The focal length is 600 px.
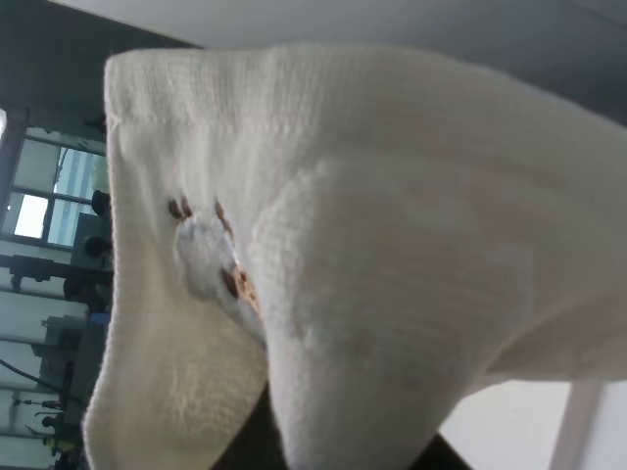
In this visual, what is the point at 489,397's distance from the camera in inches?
15.22

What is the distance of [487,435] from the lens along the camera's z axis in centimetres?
38.0

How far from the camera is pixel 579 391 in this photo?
31.9 cm

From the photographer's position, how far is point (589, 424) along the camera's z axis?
0.308m

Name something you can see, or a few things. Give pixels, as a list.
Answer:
- cream-white towel (344, 273)
- small brown-and-white embroidered motif (211, 255)

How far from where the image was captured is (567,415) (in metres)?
0.323
